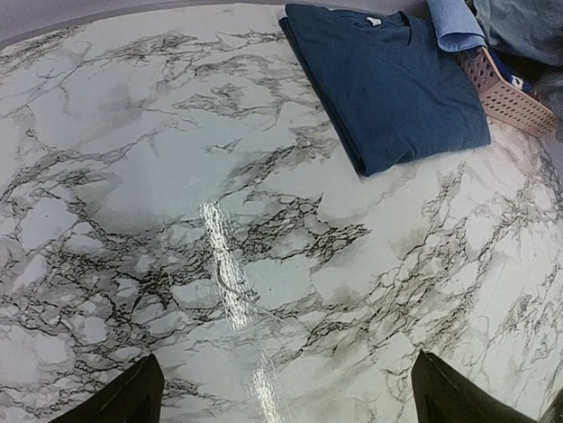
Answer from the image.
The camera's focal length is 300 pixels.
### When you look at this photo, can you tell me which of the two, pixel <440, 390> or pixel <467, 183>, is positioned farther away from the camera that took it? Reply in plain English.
Farther: pixel <467, 183>

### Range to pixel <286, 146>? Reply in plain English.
The depth is 11.1 inches.

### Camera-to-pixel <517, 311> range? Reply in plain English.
It's roughly 12.3 inches from the lens.

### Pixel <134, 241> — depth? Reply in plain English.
Somewhere near 8.7 inches.

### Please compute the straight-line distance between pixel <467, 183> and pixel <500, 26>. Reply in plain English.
Looks like 13.4 inches.

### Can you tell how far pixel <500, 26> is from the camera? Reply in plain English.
Somewhere near 15.1 inches.

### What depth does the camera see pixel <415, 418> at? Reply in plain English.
9.3 inches.

